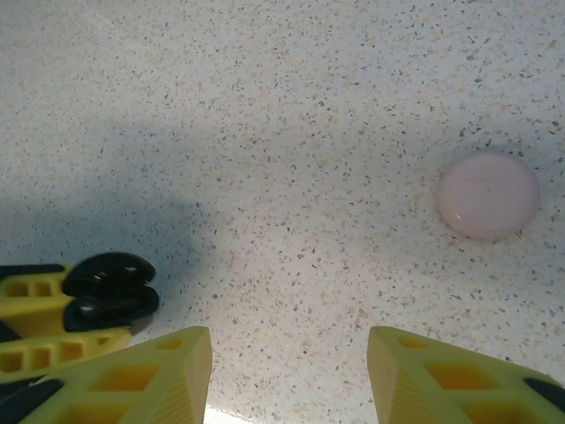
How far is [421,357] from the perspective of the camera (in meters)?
0.071

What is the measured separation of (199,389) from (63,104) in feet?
1.336

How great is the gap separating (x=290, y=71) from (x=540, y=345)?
0.242 metres

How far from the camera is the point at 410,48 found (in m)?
0.240

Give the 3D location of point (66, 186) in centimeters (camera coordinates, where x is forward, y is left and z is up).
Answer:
(34.5, 21.9, 2.9)

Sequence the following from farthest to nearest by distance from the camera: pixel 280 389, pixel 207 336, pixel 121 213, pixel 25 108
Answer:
pixel 25 108, pixel 121 213, pixel 280 389, pixel 207 336

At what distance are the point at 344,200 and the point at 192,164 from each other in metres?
0.134

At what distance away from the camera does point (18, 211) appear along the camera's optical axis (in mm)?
365

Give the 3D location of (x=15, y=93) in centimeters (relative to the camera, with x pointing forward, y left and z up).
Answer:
(42.3, 33.2, 15.1)

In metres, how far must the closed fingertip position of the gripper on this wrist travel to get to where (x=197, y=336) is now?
0.025

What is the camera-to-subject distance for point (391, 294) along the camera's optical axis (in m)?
0.207

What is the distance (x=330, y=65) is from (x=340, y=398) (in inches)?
9.04

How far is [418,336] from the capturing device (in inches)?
3.23

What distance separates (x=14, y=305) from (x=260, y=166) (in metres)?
0.170

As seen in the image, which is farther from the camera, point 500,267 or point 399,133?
point 399,133

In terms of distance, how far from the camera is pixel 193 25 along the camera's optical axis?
0.329 metres

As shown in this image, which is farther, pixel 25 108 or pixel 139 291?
pixel 25 108

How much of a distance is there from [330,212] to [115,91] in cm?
26.7

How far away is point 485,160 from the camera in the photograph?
186 millimetres

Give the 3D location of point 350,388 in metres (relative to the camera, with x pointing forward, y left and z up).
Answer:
(0.203, -0.040, -0.102)

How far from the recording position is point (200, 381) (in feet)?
0.277

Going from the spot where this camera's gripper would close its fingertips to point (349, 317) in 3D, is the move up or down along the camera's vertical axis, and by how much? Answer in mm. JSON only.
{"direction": "down", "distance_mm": 28}

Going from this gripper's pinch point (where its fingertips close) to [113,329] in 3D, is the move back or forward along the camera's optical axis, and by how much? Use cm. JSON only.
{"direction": "forward", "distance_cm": 9.1}

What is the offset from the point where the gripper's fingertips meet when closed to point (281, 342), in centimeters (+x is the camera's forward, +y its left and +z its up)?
(13.3, 0.3, -4.8)

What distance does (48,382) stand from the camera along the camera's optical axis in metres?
0.064

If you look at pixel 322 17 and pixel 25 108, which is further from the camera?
pixel 25 108

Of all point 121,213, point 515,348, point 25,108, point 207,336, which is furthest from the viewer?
point 25,108
